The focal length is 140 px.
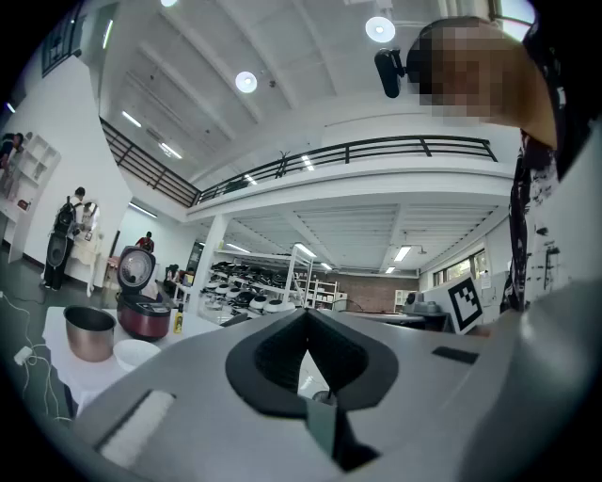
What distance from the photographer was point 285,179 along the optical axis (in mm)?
2179

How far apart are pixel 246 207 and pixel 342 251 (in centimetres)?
339.2

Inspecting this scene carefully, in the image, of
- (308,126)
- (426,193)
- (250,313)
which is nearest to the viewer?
(426,193)

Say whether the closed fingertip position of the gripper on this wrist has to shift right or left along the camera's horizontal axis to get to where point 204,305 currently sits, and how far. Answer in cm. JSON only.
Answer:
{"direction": "left", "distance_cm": 207.1}

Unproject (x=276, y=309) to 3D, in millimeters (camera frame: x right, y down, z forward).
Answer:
(-342, 904, 1712)

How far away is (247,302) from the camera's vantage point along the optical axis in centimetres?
197.0

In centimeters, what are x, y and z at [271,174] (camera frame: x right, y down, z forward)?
(-74.0, -153.8, 316.7)

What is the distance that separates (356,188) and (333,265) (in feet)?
16.988

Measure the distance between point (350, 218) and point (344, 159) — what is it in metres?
1.112

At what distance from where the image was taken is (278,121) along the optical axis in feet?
12.994

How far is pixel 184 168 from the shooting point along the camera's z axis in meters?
6.042

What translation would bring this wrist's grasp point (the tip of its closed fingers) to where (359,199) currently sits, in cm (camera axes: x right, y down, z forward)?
(73.6, -57.8, 163.2)

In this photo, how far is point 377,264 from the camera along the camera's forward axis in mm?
5351

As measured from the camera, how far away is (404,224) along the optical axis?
2.451 metres

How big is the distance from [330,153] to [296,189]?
1087 millimetres

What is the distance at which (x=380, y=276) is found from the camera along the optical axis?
248.83 inches

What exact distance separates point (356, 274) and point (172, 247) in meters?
8.106

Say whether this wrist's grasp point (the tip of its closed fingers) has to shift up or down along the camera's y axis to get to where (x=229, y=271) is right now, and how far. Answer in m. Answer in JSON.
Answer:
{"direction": "down", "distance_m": 0.510}

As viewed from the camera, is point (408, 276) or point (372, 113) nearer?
point (372, 113)

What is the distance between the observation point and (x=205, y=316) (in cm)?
246.4

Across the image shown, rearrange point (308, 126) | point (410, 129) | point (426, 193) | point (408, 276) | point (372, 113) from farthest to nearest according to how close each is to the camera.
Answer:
point (408, 276) > point (308, 126) > point (372, 113) > point (410, 129) > point (426, 193)

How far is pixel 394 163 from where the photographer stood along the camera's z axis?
1.506 metres

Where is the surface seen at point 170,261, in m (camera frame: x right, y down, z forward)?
(-5.212, 0.868, 4.406)

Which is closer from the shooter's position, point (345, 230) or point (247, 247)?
point (345, 230)

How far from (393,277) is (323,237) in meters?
4.811

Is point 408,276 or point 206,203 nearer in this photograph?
point 206,203

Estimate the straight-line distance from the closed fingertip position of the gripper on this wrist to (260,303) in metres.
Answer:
2.021
